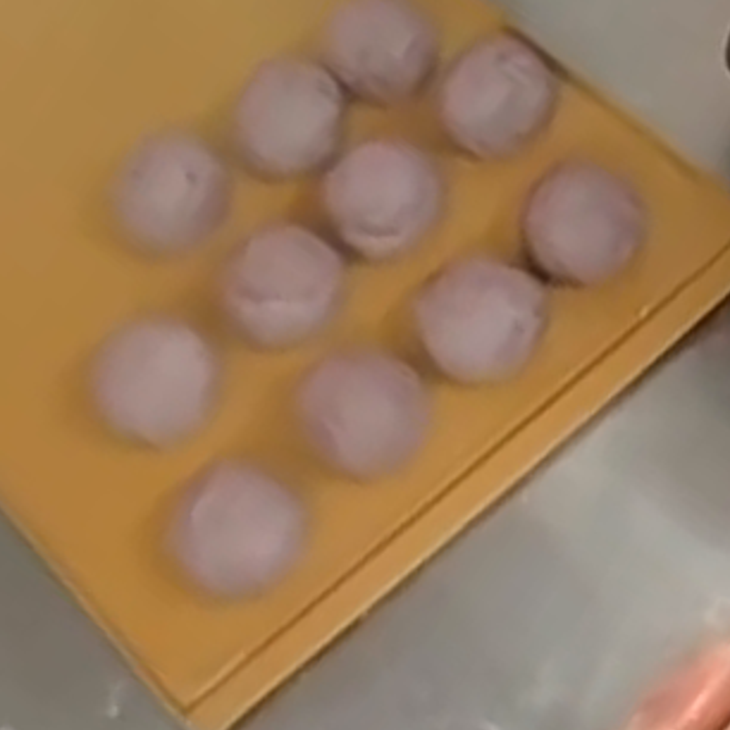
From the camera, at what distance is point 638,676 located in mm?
627

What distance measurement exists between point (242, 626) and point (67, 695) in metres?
0.07

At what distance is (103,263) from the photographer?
763 millimetres

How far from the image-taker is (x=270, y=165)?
73.7 centimetres

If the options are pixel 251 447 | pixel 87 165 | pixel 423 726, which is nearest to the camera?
pixel 423 726

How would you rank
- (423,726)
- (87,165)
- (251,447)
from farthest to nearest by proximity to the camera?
1. (87,165)
2. (251,447)
3. (423,726)

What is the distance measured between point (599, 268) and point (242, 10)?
0.27 metres

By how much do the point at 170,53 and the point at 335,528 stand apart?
29.9 centimetres

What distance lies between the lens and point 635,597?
2.115ft

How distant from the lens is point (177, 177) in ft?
2.38

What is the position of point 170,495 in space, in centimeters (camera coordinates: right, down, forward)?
(-8.3, 5.5, 69.2)

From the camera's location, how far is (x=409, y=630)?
0.65 metres

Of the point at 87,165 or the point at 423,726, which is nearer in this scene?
the point at 423,726

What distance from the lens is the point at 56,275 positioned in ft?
2.52

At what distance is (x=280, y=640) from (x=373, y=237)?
0.591 ft

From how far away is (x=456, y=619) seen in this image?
64.7cm

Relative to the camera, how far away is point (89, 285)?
759 mm

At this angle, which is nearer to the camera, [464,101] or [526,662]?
[526,662]

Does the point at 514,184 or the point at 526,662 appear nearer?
the point at 526,662

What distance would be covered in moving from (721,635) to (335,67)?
0.53 metres

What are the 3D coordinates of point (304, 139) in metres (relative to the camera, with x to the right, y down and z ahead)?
(-0.027, -0.102, 0.735)

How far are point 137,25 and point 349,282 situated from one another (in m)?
0.23

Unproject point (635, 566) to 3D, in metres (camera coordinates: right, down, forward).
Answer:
(0.110, 0.082, 0.651)
